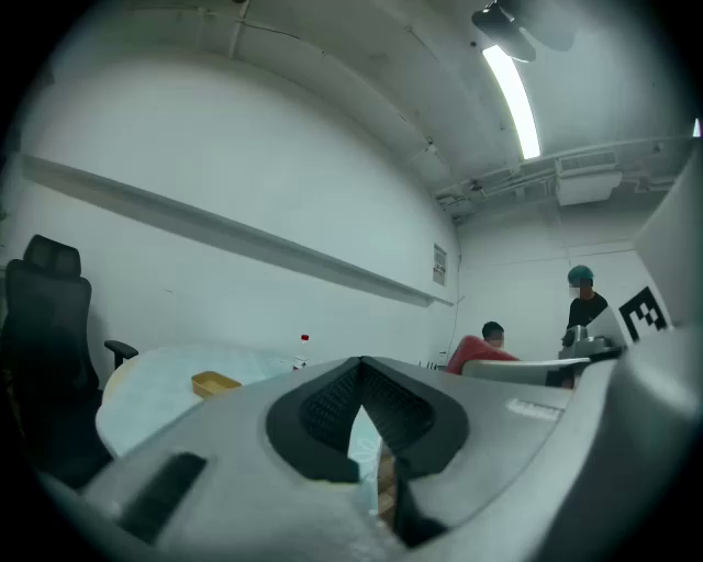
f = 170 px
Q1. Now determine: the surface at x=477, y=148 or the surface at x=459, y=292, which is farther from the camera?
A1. the surface at x=459, y=292

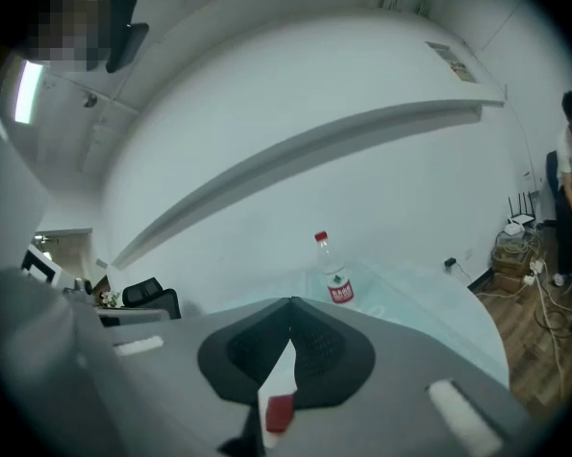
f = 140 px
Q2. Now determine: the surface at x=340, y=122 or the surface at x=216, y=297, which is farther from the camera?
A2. the surface at x=216, y=297

